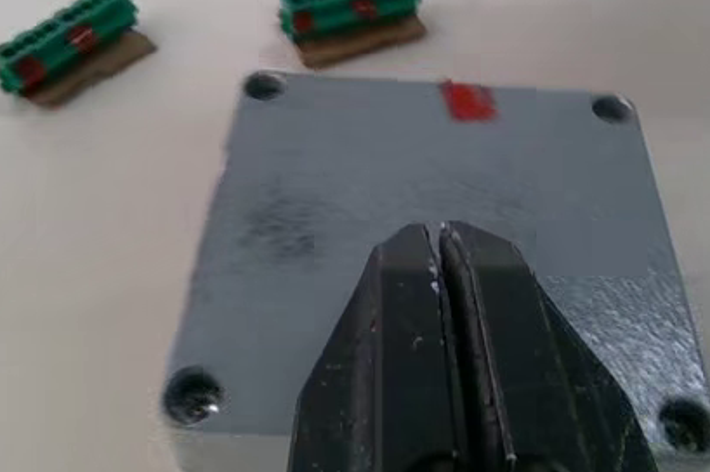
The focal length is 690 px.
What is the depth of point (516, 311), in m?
0.074
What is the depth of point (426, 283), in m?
0.083
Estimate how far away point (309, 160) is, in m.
0.120
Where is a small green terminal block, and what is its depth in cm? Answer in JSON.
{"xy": [44, 52], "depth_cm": 19.5}
